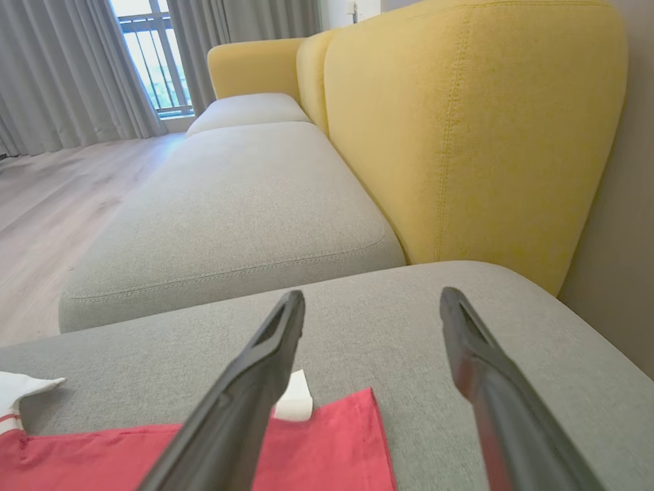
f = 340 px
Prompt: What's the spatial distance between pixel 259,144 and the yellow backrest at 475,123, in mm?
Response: 784 millimetres

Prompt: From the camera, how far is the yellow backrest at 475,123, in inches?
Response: 16.9 inches

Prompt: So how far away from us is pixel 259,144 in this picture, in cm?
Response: 109.0 centimetres

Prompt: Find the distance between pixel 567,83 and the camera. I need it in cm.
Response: 41.2 centimetres

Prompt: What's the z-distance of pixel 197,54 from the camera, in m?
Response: 3.149 metres

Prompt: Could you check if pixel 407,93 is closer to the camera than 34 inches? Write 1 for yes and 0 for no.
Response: 1

